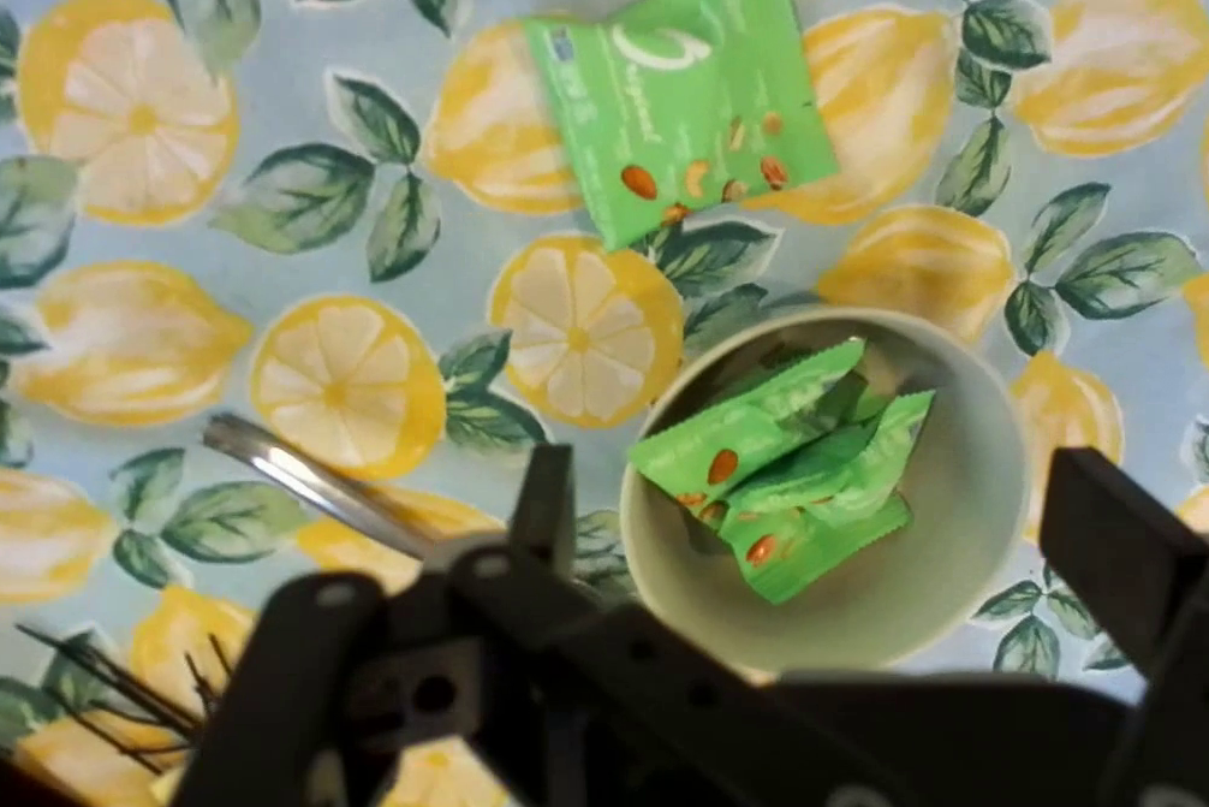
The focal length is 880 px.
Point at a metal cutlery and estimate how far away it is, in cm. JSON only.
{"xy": [316, 485], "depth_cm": 35.5}
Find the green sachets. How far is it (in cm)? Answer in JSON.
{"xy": [802, 472], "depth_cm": 31.0}
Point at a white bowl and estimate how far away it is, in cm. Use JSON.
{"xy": [939, 568], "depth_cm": 33.0}
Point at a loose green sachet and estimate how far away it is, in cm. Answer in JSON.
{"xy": [688, 100], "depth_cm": 29.8}
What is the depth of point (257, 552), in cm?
36.9
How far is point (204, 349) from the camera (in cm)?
34.0
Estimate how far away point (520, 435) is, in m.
0.36
